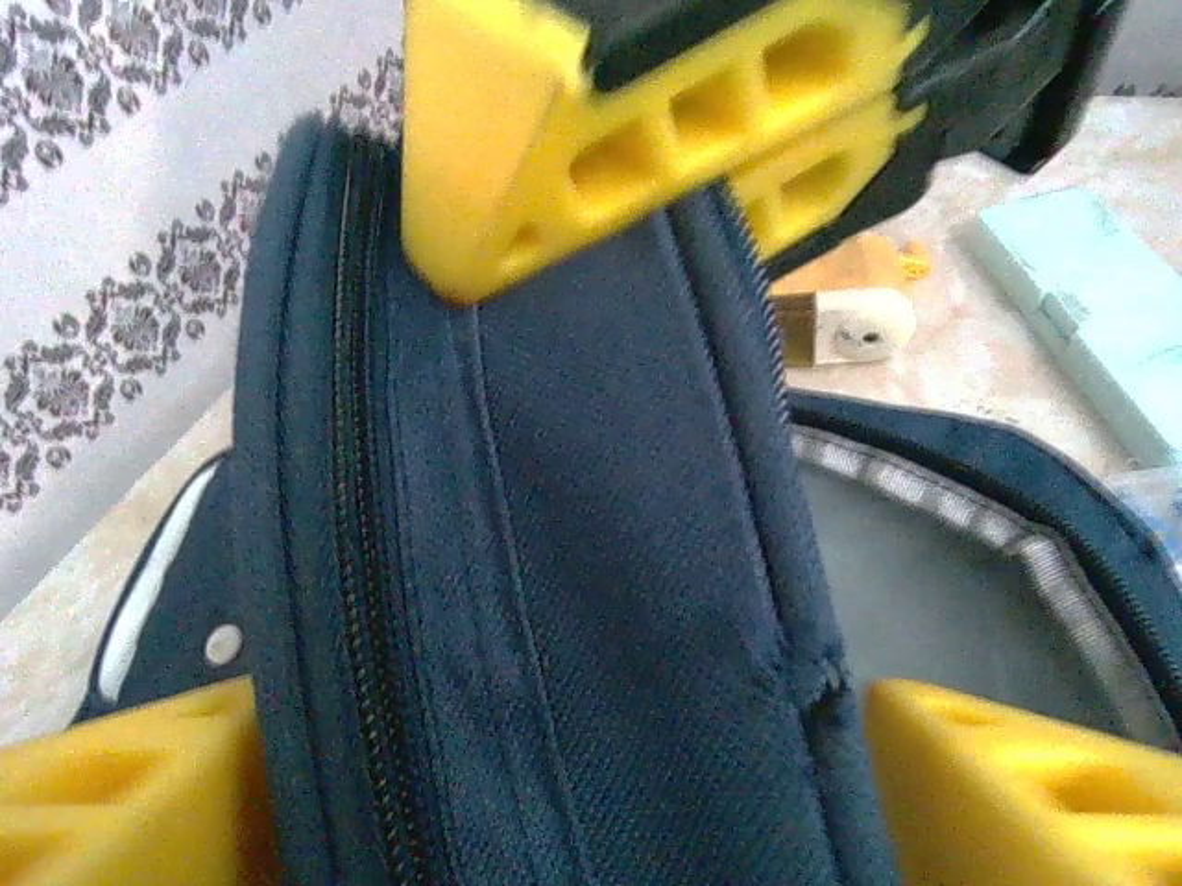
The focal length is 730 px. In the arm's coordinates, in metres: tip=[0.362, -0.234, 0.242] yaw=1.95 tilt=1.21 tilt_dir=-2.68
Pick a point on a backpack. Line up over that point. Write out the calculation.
Backpack: at (610, 610)
Going straight down, the gripper lands at: (585, 714)
Offset right in the picture ≈ 0.007 m
Offset up in the picture ≈ 0.002 m
Picture right, in the arm's axes = (cos(yaw), sin(yaw)) = (cos(1.95), sin(1.95)) = (-0.370, 0.929)
Picture up, in the arm's axes = (-sin(yaw), cos(yaw)) = (-0.929, -0.370)
Move = offset right × picture right + offset up × picture up = 0.007 × (-0.370, 0.929) + 0.002 × (-0.929, -0.370) = (-0.004, 0.006) m
New position = tip + move = (0.362, -0.234) + (-0.004, 0.006) = (0.358, -0.228) m
Length of the move = √((-0.004)² + 0.006²) = 0.007 m
Lined up already (within 0.02 m)? 0.007 < 0.02, so yes
